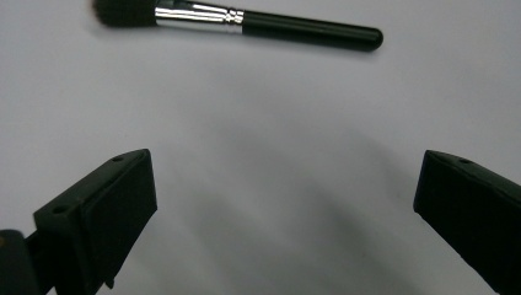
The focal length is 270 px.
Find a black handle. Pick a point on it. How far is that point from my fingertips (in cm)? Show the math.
Where the fingertips would meet: pixel (281, 162), depth ≈ 11.2 cm
Black handle: pixel (263, 25), depth ≈ 13.6 cm
Forward = object depth - fingertip depth = 13.6 - 11.2 = 2.4 cm
Right of the fingertips ≈ -0.7 cm
Down from the fingertips ≈ -6.9 cm
Total distance = √(forward² + right² + down²) = √(2.4² + (-0.7)² + (-6.9)²) = 7.3 cm
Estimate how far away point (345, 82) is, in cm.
14.1
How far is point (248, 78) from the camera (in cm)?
13.9
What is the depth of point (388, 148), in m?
0.13
